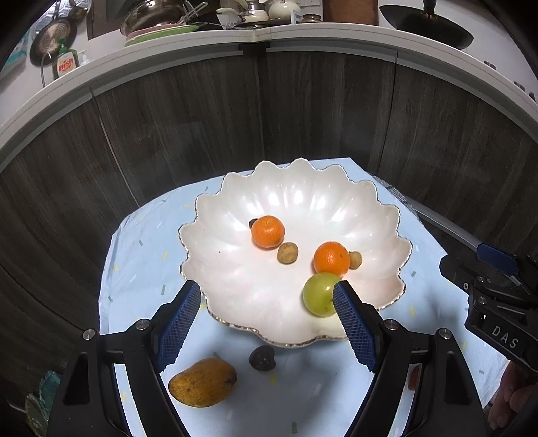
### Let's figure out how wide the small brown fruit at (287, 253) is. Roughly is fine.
about 3 centimetres

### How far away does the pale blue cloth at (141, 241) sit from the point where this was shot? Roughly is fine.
about 31 centimetres

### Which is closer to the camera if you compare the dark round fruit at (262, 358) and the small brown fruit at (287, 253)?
the dark round fruit

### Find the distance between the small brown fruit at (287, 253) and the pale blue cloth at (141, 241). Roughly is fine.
about 25 centimetres

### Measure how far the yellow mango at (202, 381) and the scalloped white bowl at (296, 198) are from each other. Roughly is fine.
about 29 centimetres

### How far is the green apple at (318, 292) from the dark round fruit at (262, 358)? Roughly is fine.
about 9 centimetres

